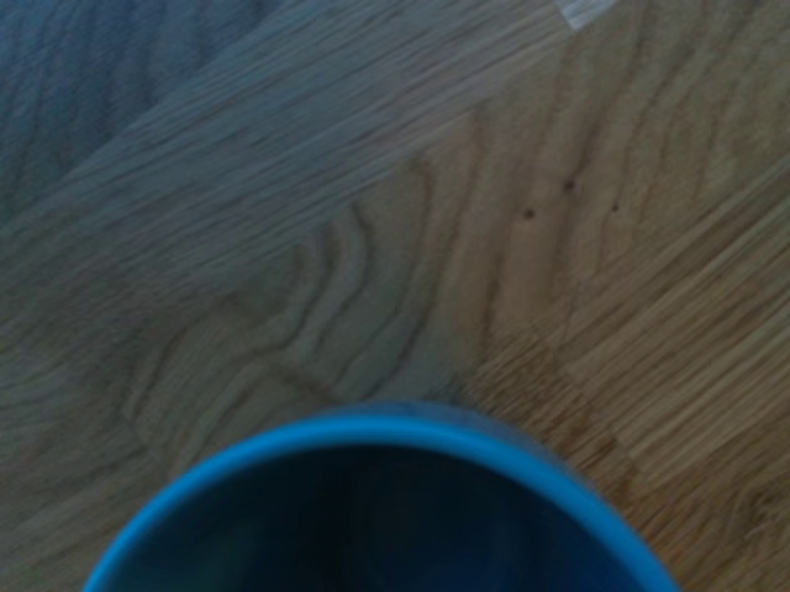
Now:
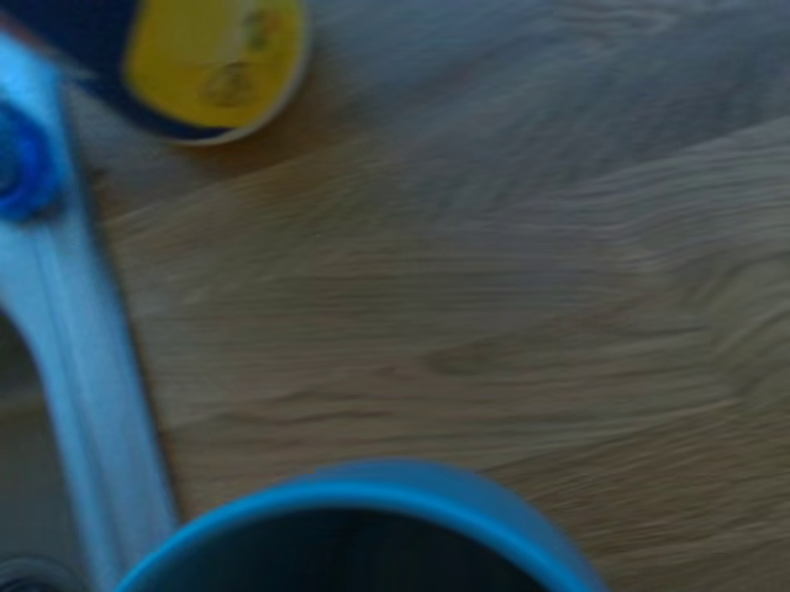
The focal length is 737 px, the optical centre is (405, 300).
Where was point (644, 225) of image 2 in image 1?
[4, 313]
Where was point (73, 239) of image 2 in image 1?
out of view
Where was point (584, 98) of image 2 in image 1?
out of view
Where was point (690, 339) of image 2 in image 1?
[121, 458]
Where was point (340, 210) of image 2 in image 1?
out of view
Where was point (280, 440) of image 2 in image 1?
out of view
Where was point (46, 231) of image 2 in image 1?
out of view
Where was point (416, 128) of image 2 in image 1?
out of view
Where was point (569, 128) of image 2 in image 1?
out of view
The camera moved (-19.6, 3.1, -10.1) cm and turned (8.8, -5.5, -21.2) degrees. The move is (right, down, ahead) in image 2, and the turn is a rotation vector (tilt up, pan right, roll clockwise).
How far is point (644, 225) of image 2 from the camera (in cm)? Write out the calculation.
In image 1: (4, 313)
Lens distortion: small
With the camera's turn undone = (4, 313) rotated by (-8.8, 5.5, 21.2) degrees = (91, 294)
Shift in x = 91 - 644 = -553 px
Pixels from centre = 91 - 405 = -314 px
Depth = (focal length · move right - pixels from centre · move ahead) / shift = (737 · (-19.6) - (-314) · (-10.1)) / (-553) = (-14445.2 - 3171.4) / (-553) = -17616.6 / (-553) = 31.9 cm
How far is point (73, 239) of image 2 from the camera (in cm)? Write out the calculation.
In image 1: out of view, so can't triangulate
Estimated depth ≈ 37.3 cm
